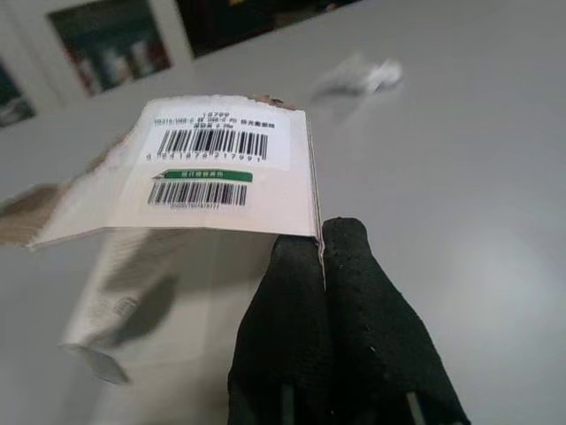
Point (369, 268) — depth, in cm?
7.6
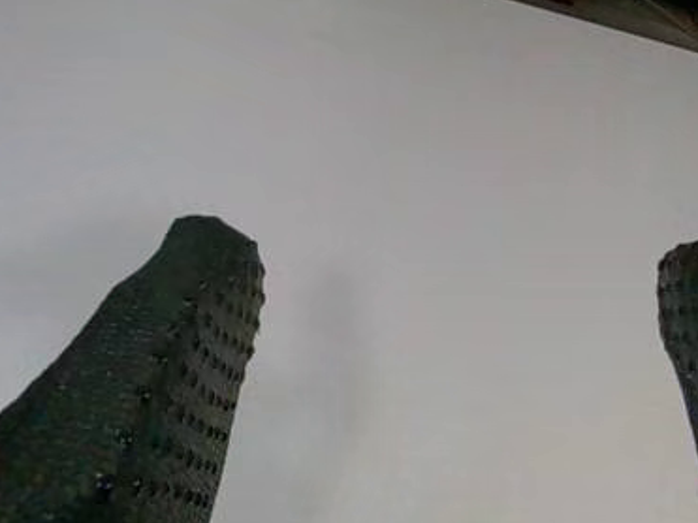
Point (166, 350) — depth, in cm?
7.0
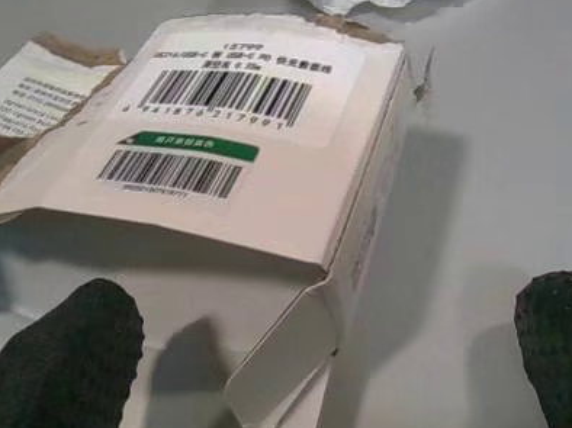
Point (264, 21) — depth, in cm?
14.1
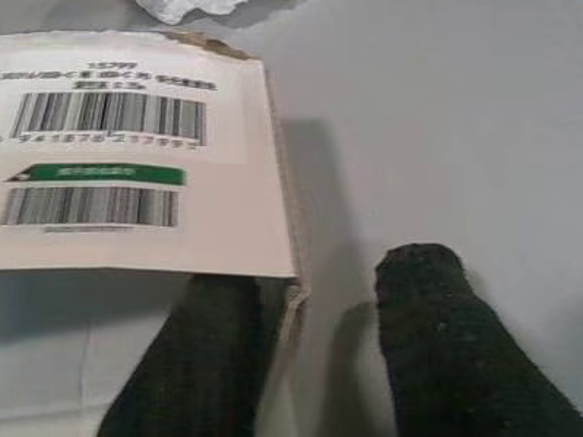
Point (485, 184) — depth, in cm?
11.4
